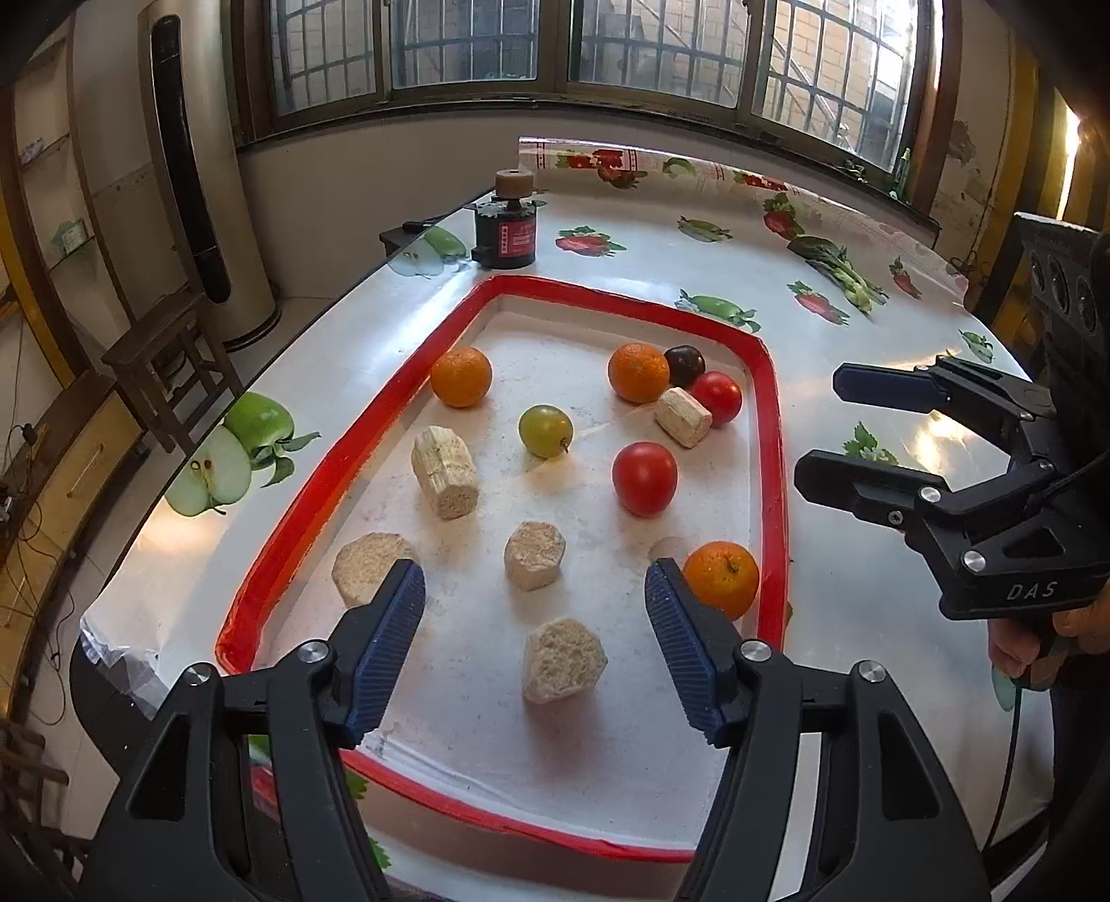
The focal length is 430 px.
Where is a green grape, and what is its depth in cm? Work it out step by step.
Location: (547, 431)
Edge pixels: (530, 407), (561, 453)
Span in pixels = √((561 - 530)² + (453 - 407)²) = 55 px
Actual span ≈ 2.8 cm
Depth = focal length × actual span / span in pixels = 430 × 2.8 / 55 = 21.9 cm
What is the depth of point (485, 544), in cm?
19.0
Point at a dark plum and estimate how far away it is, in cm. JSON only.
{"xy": [684, 365], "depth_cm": 25.1}
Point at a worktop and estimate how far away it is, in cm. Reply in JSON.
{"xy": [868, 625], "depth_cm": 15.9}
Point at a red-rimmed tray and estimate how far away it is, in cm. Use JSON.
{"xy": [327, 479], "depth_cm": 18.2}
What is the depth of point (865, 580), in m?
0.176
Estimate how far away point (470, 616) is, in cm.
16.7
